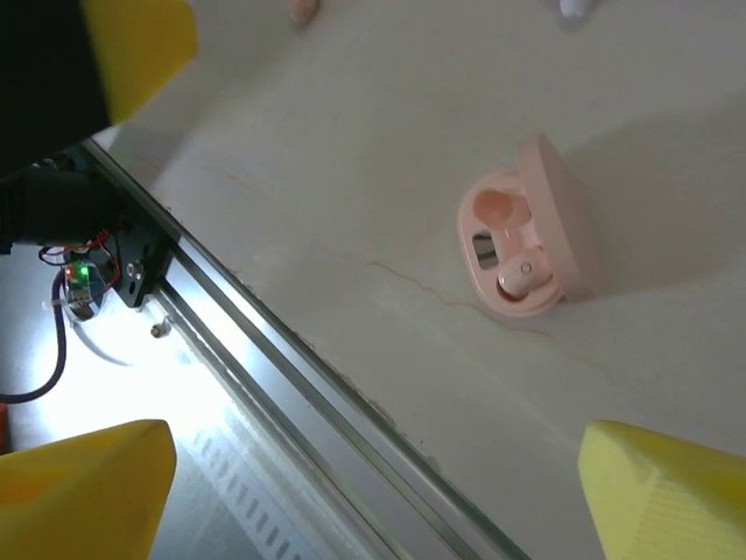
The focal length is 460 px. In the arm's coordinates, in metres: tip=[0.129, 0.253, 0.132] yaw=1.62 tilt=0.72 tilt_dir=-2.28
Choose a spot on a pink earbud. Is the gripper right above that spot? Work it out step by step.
Pink earbud: pixel (527, 271)
Where the gripper would land: (530, 360)
Offset right in the image ~ 0.005 m
Offset up in the image ~ 0.038 m
Image right, in the arm's axes = (cos(yaw), sin(yaw)) = (cos(1.62), sin(1.62)) = (-0.049, 0.999)
Image up, in the arm's axes = (-sin(yaw), cos(yaw)) = (-0.999, -0.049)
Move = offset right * image right + offset up * image up = 0.005 * (-0.049, 0.999) + 0.038 * (-0.999, -0.049) = (-0.038, 0.003) m
Goal = tip + move = (0.129, 0.253) + (-0.038, 0.003) = (0.091, 0.256) m
Length of the move = sqrt((-0.038)**2 + 0.003**2) = 0.038 m
Lined up (within 0.02 m)? 0.038 >= 0.02, so no
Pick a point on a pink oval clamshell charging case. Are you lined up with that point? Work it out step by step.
Pink oval clamshell charging case: pixel (555, 226)
Where the gripper would land: (530, 360)
Offset right in the image ~ 0.020 m
Offset up in the image ~ 0.050 m
Image right, in the arm's axes = (cos(yaw), sin(yaw)) = (cos(1.62), sin(1.62)) = (-0.049, 0.999)
Image up, in the arm's axes = (-sin(yaw), cos(yaw)) = (-0.999, -0.049)
Move = offset right * image right + offset up * image up = 0.020 * (-0.049, 0.999) + 0.050 * (-0.999, -0.049) = (-0.051, 0.018) m
Goal = tip + move = (0.129, 0.253) + (-0.051, 0.018) = (0.078, 0.271) m
Length of the move = sqrt((-0.051)**2 + 0.018**2) = 0.054 m
Lined up (within 0.02 m)? 0.054 >= 0.02, so no
